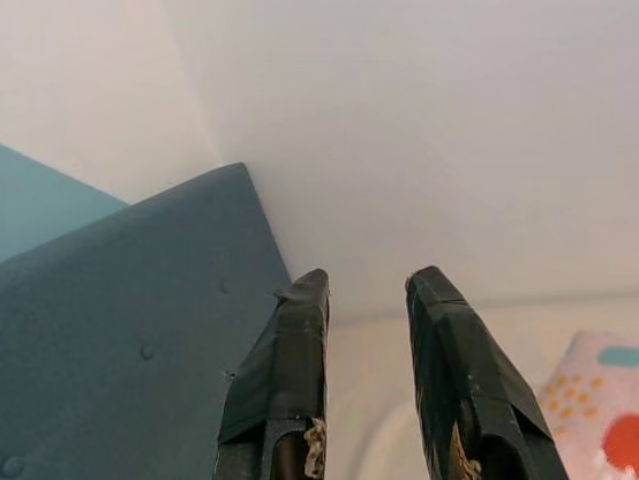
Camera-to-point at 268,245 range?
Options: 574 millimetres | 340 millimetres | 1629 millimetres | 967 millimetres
967 millimetres
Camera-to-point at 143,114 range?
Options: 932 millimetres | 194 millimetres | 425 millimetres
932 millimetres
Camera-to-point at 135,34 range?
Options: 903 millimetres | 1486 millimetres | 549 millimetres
903 millimetres
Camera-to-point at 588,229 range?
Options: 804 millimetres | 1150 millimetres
804 millimetres
